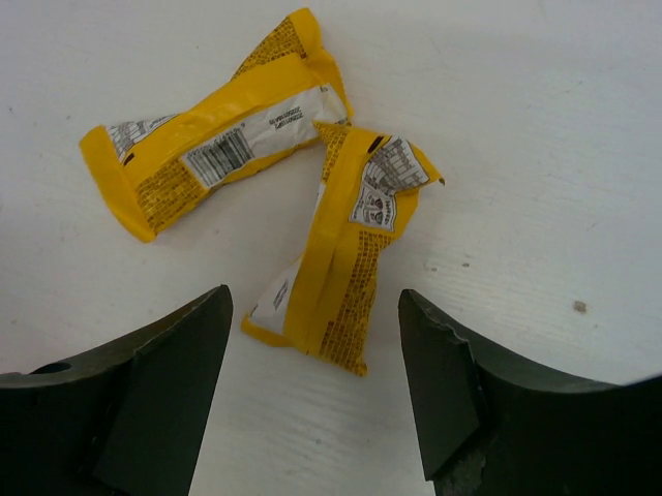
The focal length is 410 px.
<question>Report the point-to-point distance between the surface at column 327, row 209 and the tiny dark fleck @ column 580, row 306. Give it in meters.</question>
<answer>Approximately 0.129 m.</answer>
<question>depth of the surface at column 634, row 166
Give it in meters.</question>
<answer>Approximately 0.188 m.</answer>
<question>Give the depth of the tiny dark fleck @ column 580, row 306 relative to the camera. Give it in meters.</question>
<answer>Approximately 0.188 m.</answer>
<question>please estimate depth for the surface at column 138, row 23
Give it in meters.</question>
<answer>Approximately 0.223 m.</answer>
